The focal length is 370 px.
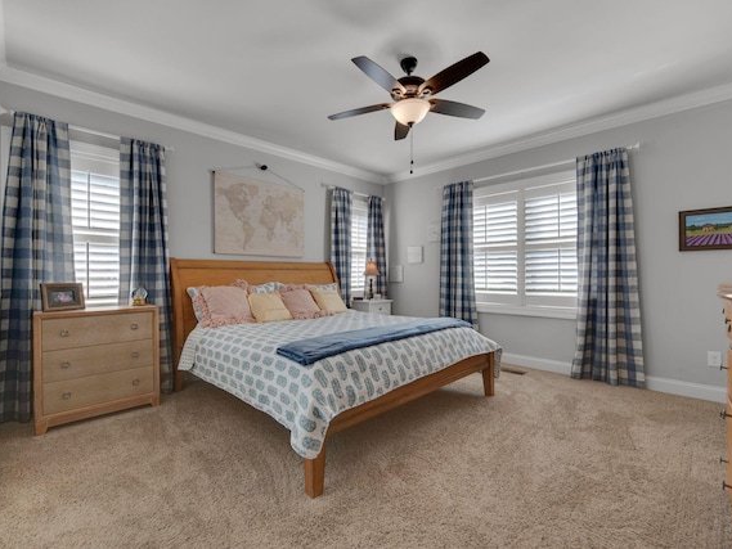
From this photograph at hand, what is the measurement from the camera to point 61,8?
7.06ft

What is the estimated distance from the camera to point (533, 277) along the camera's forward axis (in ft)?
13.9

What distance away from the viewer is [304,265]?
4638 mm

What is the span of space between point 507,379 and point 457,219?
2074 millimetres

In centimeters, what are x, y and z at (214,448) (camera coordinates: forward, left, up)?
(235, 97, -111)

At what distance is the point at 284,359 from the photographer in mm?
2147

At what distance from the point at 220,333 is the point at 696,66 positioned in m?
4.15

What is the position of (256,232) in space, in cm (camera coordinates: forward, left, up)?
(426, 126, 49)

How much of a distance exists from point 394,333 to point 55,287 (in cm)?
254

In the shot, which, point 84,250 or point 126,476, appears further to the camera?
point 84,250

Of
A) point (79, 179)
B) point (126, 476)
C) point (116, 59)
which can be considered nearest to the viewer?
point (126, 476)

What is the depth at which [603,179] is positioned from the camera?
11.8ft

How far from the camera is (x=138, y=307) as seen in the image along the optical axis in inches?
117

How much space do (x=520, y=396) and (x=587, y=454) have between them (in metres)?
1.03

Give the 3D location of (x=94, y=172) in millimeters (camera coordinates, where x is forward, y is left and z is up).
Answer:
(3198, 2352, 881)

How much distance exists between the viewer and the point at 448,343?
2870 millimetres

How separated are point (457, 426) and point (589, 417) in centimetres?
106

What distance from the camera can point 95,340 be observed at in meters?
2.75

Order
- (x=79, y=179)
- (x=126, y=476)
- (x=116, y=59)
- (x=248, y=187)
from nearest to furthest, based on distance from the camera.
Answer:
(x=126, y=476) < (x=116, y=59) < (x=79, y=179) < (x=248, y=187)

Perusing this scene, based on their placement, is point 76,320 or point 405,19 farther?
point 76,320

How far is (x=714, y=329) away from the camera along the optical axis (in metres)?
3.15

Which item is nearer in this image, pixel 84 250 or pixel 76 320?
pixel 76 320

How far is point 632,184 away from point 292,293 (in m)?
3.54
